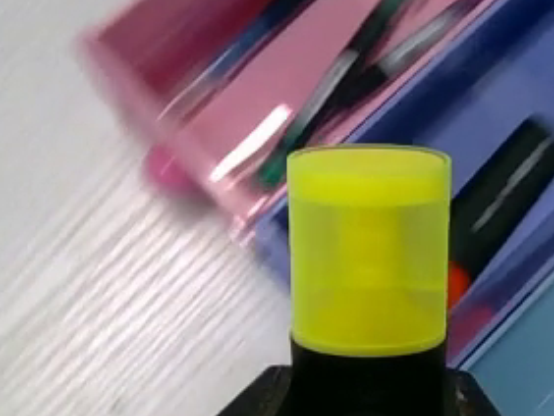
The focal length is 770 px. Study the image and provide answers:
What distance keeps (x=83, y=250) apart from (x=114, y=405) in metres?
0.06

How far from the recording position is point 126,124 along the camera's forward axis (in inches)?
12.34

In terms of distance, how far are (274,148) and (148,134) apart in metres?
0.05

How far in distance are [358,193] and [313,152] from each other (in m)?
0.01

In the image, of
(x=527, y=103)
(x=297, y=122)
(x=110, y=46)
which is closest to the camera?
(x=110, y=46)

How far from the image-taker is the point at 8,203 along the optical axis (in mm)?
307

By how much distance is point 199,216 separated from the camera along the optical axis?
0.31 meters

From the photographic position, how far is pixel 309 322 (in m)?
0.13

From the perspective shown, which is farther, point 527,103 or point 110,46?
point 527,103

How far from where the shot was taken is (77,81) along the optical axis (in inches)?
12.46

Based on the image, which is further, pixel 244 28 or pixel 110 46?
pixel 244 28

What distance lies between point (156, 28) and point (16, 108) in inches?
3.04

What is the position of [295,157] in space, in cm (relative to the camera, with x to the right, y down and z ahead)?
(0.3, -0.8, 12.8)

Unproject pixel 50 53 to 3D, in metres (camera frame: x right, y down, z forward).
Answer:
(-0.085, -0.058, 0.318)

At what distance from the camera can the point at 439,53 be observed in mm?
245

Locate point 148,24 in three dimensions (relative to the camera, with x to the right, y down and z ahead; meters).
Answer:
(-0.039, -0.057, 0.261)

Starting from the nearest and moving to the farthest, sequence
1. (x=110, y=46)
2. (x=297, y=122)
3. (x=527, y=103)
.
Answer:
1. (x=110, y=46)
2. (x=297, y=122)
3. (x=527, y=103)

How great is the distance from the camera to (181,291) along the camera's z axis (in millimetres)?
302

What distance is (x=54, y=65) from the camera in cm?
31.7

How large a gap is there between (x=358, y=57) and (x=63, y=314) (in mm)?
147

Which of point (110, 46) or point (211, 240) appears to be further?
point (211, 240)

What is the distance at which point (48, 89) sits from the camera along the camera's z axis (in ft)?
1.04
